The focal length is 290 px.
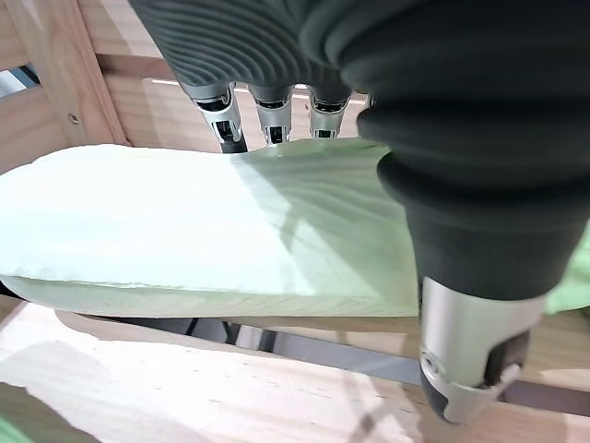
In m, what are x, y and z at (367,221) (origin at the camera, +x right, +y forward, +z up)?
(0.023, 0.104, 0.006)

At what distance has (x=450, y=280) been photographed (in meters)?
0.064

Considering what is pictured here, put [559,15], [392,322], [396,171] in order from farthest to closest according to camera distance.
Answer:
[392,322]
[396,171]
[559,15]

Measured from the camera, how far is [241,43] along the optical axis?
0.066 metres

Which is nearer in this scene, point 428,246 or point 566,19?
point 566,19

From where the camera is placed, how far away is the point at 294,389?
130 mm

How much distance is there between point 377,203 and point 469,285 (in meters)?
0.050

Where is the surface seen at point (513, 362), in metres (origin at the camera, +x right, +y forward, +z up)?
(0.052, 0.071, -0.030)

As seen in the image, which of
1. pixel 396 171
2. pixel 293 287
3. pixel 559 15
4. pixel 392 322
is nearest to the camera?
pixel 559 15

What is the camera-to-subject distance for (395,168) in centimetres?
6.3

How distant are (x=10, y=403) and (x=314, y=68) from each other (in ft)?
0.571

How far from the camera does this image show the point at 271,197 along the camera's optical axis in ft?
0.371

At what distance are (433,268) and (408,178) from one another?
22 millimetres

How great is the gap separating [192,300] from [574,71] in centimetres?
11.1

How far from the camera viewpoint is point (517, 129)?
0.043m

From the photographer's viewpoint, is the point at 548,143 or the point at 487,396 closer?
the point at 548,143

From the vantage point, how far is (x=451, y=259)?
61 millimetres

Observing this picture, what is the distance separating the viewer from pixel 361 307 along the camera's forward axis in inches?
4.05

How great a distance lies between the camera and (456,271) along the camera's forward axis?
6.1 centimetres

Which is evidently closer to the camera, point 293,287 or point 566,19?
point 566,19

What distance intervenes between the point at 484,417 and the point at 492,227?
0.375 feet

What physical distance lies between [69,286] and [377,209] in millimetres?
113

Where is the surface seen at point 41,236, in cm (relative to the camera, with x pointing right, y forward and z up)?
(-9.4, 10.5, 0.1)
